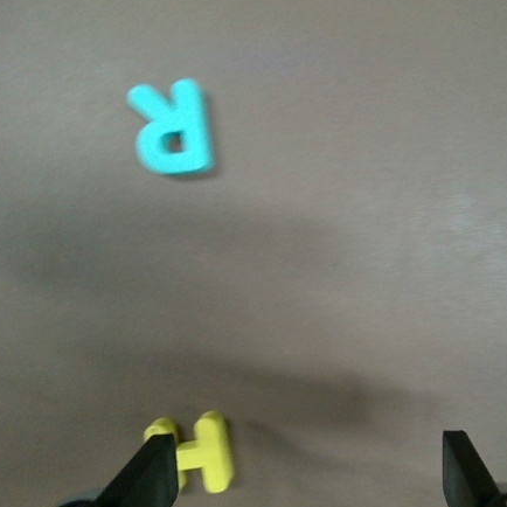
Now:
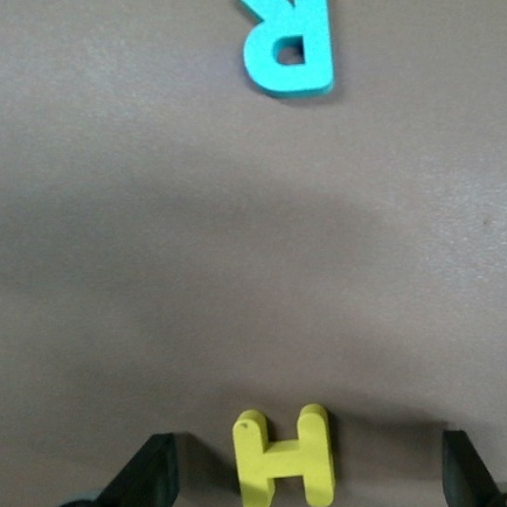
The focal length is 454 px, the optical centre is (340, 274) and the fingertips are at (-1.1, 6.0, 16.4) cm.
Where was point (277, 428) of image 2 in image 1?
[183, 431]
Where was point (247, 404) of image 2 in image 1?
[158, 413]
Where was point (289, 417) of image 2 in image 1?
[193, 422]
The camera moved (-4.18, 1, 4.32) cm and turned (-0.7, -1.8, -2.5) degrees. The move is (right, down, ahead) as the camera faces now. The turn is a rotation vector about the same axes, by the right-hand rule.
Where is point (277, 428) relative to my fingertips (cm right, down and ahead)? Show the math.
In image 1: (183, 431)
Lens distortion: small
With the camera's turn undone = (183, 431) rotated by (0.7, 1.8, 2.5) degrees = (193, 417)
Parallax in x = 193 - 277 = -84 px
Pixels from centre = 193 - 340 = -147 px
Depth = (focal length * move right - pixels from centre * move ahead) / parallax = (454 * (-4.18) - (-147) * 4.32) / (-84) = (-1897.72 - (-635.04)) / (-84) = -1262.68 / (-84) = 15.0 cm
Right of the camera = (x - centre x) * depth / focal length = (277 - 340) * 15.0 / 454 = -2.1 cm
Down from the camera = (y - centre y) * depth / focal length = (428 - 274) * 15.0 / 454 = 5.1 cm
From the fingertips = (right, down, depth) - fingertips = (-2.1, 5.1, 15.0) - (-1.1, 6.0, 16.4) = (-1.0, -0.9, -1.4) cm
Would closing now pinch that exact spot? maybe
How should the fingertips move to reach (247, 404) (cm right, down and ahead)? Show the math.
In image 1: (158, 413)
Lens distortion: small
With the camera's turn undone = (158, 413) rotated by (0.7, 1.8, 2.5) degrees = (169, 398)
Parallax in x = 169 - 247 = -78 px
Pixels from centre = 169 - 340 = -171 px
Depth = (focal length * move right - pixels from centre * move ahead) / parallax = (454 * (-4.18) - (-171) * 4.32) / (-78) = (-1897.72 - (-738.72)) / (-78) = -1159 / (-78) = 14.9 cm
Right of the camera = (x - centre x) * depth / focal length = (247 - 340) * 14.9 / 454 = -3.1 cm
Down from the camera = (y - centre y) * depth / focal length = (404 - 274) * 14.9 / 454 = 4.3 cm
From the fingertips = (right, down, depth) - fingertips = (-3.1, 4.3, 14.9) - (-1.1, 6.0, 16.4) = (-2.0, -1.7, -1.5) cm
Would closing now pinch that exact spot? no
